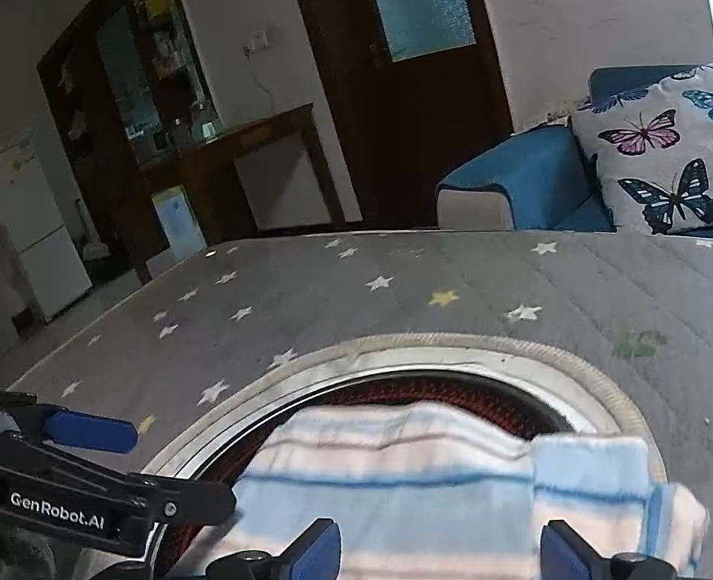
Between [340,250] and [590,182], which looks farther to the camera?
[590,182]

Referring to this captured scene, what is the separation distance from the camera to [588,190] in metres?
1.487

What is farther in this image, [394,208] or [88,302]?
[88,302]

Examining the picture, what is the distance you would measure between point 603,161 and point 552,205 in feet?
0.624

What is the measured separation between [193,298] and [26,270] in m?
3.921

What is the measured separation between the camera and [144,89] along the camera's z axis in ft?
14.649

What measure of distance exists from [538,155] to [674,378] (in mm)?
1187

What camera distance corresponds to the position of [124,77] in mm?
4184

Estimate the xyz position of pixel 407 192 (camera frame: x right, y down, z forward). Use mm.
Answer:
(237, -475, 2660)

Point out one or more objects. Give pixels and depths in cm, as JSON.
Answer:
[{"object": "folded garment", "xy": [433, 515], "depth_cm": 18.9}]

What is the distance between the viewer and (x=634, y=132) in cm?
126.5

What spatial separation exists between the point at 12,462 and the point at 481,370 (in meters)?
0.262

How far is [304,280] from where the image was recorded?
566mm

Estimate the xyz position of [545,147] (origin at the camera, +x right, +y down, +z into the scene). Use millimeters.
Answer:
(483, -394, 1378)

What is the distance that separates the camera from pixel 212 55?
2.775 m

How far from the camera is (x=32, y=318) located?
13.582 feet

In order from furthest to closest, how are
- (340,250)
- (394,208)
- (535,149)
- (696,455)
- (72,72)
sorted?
(72,72) → (394,208) → (535,149) → (340,250) → (696,455)

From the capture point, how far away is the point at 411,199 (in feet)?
8.726
